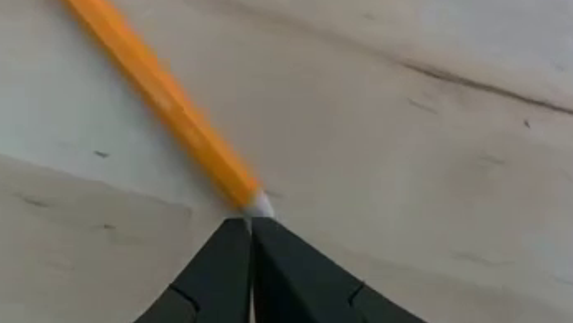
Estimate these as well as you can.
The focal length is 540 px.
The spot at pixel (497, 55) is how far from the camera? Approx. 11.5 cm.
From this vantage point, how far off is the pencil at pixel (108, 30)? Approx. 10.8 cm.
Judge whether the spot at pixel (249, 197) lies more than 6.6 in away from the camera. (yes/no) No.
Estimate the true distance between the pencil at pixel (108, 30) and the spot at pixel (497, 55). Approx. 7.9 cm.
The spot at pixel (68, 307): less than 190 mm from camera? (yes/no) Yes.
